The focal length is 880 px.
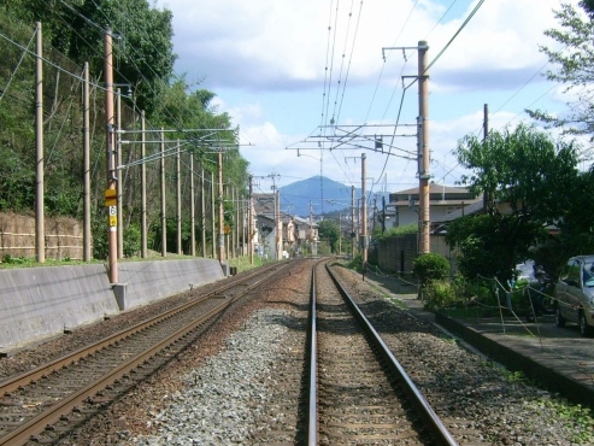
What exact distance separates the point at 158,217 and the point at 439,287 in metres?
33.6

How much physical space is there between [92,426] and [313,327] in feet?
38.2

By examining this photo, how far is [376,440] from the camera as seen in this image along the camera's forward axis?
9351 mm

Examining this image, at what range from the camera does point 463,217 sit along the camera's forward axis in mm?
27082

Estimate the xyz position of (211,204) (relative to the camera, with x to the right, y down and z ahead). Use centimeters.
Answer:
(-766, -167, 7831)

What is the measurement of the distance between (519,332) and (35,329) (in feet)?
36.4

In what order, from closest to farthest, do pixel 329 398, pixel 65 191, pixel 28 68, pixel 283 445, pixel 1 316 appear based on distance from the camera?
pixel 283 445
pixel 329 398
pixel 1 316
pixel 28 68
pixel 65 191

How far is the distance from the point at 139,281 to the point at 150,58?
2720cm

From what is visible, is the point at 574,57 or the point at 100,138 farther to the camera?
the point at 100,138

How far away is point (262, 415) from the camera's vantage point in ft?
34.6

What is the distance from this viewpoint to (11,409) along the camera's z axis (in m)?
10.7

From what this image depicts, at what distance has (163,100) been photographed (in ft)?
208

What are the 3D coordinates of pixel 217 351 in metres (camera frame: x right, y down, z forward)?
(-1.54, 2.48, 16.82)

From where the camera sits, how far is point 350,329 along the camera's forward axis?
2217 cm

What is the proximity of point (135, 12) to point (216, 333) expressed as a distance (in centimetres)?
4027

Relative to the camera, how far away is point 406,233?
54654 mm

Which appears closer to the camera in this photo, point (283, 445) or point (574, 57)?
point (283, 445)

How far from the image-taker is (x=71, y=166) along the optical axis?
123 feet

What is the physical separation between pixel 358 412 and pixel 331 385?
2.11m

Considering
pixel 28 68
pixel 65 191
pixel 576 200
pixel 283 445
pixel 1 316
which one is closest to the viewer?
pixel 283 445

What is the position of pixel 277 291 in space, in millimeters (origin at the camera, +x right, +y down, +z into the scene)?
(-855, 3001, 38603)

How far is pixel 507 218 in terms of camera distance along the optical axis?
2536cm

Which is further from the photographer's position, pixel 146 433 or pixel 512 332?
pixel 512 332
